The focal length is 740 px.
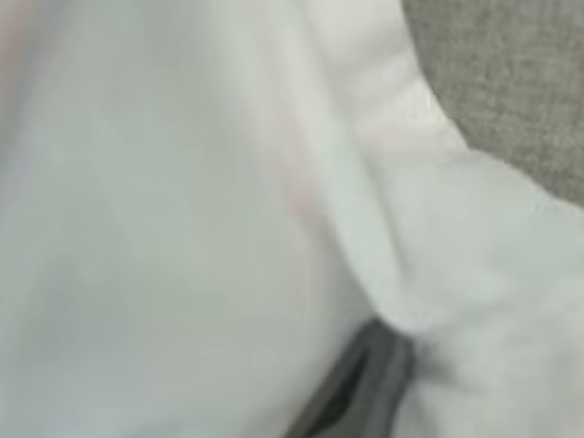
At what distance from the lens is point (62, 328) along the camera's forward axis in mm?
103

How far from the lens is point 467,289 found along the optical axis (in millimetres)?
91

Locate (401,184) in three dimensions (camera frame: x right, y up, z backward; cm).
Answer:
(1.3, 0.4, -9.2)

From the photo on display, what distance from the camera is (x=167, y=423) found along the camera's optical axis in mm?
100

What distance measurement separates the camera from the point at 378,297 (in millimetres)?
95

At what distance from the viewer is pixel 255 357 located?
100 millimetres

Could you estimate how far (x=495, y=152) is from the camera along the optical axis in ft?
0.305

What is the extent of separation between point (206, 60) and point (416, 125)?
0.027 metres

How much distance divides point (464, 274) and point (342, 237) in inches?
0.62

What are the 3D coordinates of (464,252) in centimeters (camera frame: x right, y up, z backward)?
(2.1, -0.4, -9.0)

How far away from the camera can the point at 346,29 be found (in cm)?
9.5

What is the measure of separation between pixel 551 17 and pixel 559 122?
1.3cm

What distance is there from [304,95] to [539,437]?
2.02 inches

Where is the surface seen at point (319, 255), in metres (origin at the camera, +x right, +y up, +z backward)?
(0.004, -0.005, -0.099)

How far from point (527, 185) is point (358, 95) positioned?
2.4cm

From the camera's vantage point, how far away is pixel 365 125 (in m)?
0.095

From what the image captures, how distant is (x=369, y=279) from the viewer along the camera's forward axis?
9.4cm
